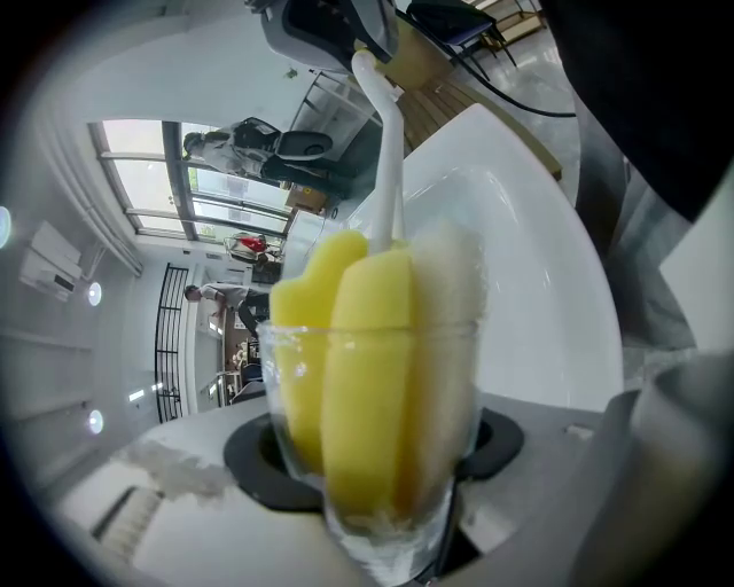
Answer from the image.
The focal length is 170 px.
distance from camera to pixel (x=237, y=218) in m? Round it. 3.0
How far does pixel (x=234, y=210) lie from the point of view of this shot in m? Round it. 2.8
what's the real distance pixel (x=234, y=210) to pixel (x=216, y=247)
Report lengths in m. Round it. 1.6
